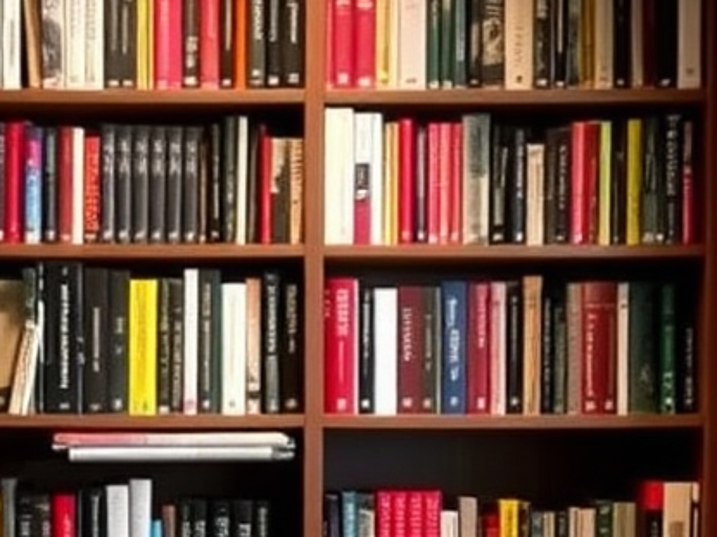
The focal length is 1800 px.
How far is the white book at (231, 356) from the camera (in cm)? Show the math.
Opposite edges: (233, 281), (233, 414)
Real size ≈ 23.8 cm
Size in pixels = 414 - 281 = 133 px
Distance = focal length * real size / size in pixels = 1800 * 23.8 / 133 = 322.1 cm
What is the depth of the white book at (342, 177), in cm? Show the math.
Opposite edges: (341, 107), (337, 245)
Real size ≈ 24.5 cm
Size in pixels = sqrt((341 - 337)^2 + (245 - 107)^2) = 138 px
Distance = focal length * real size / size in pixels = 1800 * 24.5 / 138 = 319.6 cm
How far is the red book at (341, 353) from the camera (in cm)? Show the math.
Opposite edges: (342, 276), (341, 414)
Real size ≈ 24.7 cm
Size in pixels = sqrt((342 - 341)^2 + (414 - 276)^2) = 138 px
Distance = focal length * real size / size in pixels = 1800 * 24.7 / 138 = 322.2 cm
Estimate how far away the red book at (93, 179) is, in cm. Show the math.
Opposite edges: (93, 129), (91, 242)
Real size ≈ 20.1 cm
Size in pixels = sqrt((93 - 91)^2 + (242 - 129)^2) = 113 px
Distance = focal length * real size / size in pixels = 1800 * 20.1 / 113 = 320.2 cm
